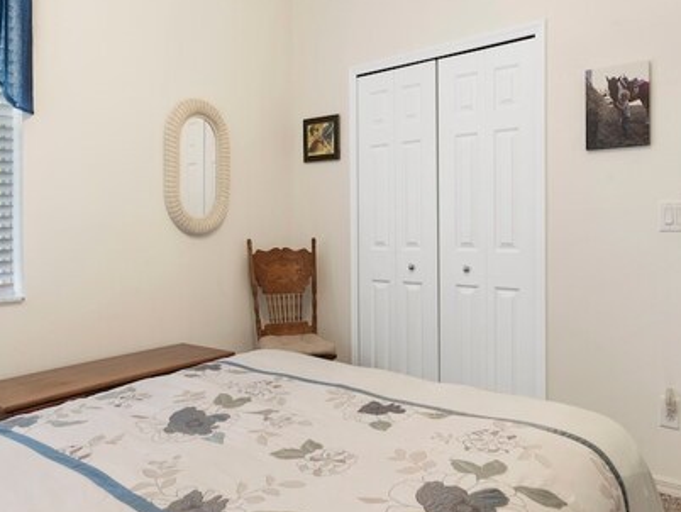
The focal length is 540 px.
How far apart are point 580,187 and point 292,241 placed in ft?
6.32

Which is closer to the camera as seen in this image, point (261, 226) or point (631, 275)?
point (631, 275)

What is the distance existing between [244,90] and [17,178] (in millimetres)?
1466

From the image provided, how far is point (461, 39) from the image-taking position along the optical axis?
289 centimetres

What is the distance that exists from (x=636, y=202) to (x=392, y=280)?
1.40 m

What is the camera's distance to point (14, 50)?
2249 mm

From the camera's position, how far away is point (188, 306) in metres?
3.07

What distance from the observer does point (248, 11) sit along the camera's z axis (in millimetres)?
3356

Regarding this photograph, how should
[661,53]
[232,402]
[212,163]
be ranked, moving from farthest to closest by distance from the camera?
[212,163]
[661,53]
[232,402]

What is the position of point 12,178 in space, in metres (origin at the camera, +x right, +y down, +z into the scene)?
(-1.40, -0.33, 2.33)

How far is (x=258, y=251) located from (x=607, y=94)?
6.96ft

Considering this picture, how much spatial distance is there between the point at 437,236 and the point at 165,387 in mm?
1785

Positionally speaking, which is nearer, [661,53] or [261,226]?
[661,53]

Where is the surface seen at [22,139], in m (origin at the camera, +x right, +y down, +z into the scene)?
(-1.36, -0.50, 2.33)

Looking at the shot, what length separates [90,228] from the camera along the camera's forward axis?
2590 millimetres

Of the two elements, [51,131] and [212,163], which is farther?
[212,163]

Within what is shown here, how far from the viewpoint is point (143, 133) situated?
2791 mm

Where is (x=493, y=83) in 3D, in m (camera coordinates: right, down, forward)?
(0.81, -0.91, 2.81)

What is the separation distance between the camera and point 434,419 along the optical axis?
56.0 inches

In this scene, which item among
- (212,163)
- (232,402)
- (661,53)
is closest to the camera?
(232,402)

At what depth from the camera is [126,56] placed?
106 inches

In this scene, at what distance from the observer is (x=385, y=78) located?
324 cm

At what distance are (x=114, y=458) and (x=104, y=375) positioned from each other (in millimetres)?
1184
